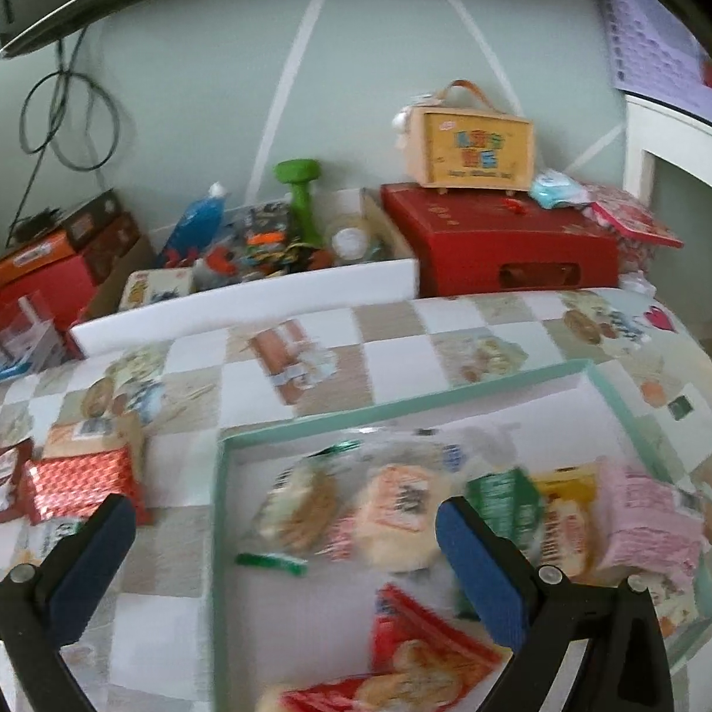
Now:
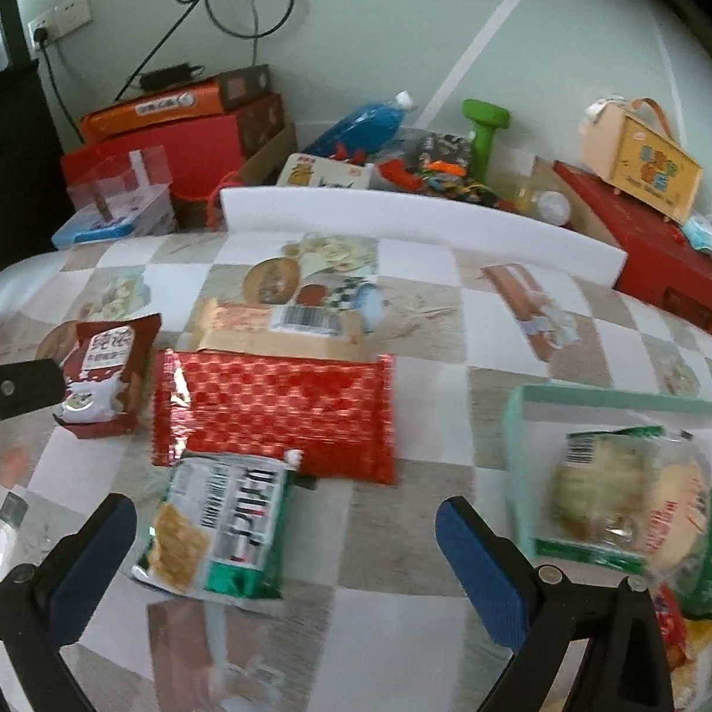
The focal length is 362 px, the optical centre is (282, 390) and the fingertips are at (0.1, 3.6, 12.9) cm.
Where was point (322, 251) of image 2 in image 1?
[130, 365]
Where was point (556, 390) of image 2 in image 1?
[260, 434]
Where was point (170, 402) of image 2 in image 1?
[32, 492]
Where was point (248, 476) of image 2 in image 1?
[59, 527]
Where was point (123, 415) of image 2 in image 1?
[14, 504]
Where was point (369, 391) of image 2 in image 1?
[120, 467]
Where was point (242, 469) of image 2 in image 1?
[58, 524]
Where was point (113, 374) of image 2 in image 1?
[7, 480]
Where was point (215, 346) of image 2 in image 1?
[48, 455]
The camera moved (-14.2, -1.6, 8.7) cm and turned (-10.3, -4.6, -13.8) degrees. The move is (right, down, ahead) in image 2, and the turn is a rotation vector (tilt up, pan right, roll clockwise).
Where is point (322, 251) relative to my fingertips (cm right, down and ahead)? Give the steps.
In image 1: (130, 365)
Lens distortion: too large to triangulate
Estimated depth ~ 26.3 cm
Right of the camera ~ 3.1 cm
Down from the camera ~ -10.7 cm
From the fingertips = (right, down, depth) - fingertips = (3.1, -10.7, 26.3) - (0.1, 3.6, 12.9) = (3.0, -14.3, 13.4) cm
Would closing now pinch that exact spot? no
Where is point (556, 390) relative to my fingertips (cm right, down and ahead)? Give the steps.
In image 1: (260, 434)
Lens distortion: too large to triangulate
Estimated depth ~ 15.3 cm
Right of the camera ~ 14.7 cm
Down from the camera ~ 0.0 cm
From the fingertips = (right, down, depth) - fingertips = (14.7, 0.0, 15.3) - (0.1, 3.6, 12.9) = (14.6, -3.6, 2.4) cm
Would closing now pinch that exact spot? no
